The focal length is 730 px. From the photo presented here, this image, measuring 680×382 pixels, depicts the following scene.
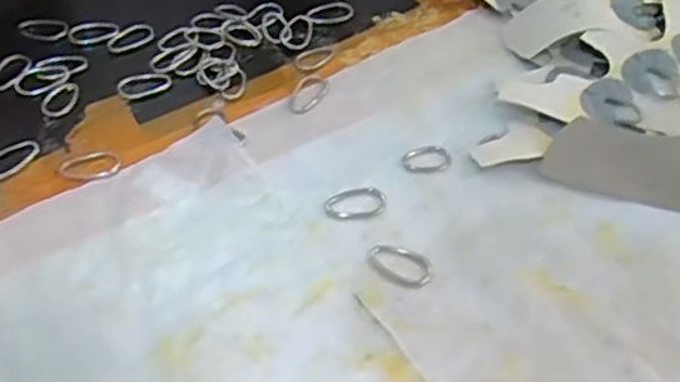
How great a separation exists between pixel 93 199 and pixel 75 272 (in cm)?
4.6

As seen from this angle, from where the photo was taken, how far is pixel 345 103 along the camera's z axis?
0.464 m

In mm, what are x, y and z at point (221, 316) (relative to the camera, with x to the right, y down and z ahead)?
(-59, 62, 359)

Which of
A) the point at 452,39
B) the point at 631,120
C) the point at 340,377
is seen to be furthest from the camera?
the point at 452,39

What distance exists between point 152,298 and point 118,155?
102 millimetres

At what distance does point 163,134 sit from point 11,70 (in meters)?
0.117

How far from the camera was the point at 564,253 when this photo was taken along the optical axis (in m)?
0.389

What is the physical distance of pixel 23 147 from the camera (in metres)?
0.437

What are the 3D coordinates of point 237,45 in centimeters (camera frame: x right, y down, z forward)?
(-6.9, -9.8, 49.6)

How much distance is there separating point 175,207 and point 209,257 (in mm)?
41

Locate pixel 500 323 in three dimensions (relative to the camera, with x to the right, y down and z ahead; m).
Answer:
(0.080, 0.066, 0.361)

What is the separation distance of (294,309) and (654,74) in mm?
268

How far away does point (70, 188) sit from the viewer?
1.354 feet

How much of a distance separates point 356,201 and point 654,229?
163 mm

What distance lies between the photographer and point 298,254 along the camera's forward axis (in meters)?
0.384

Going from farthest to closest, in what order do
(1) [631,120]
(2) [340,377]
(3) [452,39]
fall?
(3) [452,39], (1) [631,120], (2) [340,377]

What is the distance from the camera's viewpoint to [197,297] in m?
0.367

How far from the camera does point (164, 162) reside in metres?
0.425

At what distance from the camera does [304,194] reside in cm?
41.2

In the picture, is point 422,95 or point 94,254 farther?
point 422,95

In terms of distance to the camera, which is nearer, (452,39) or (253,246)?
(253,246)

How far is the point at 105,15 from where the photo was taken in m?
0.570

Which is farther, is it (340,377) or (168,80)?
(168,80)
